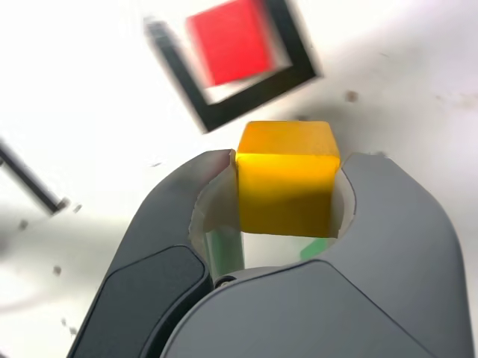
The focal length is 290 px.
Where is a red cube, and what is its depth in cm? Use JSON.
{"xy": [228, 31], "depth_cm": 16.1}
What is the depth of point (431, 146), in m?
0.221
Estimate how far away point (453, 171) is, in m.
0.228
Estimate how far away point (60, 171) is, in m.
0.268
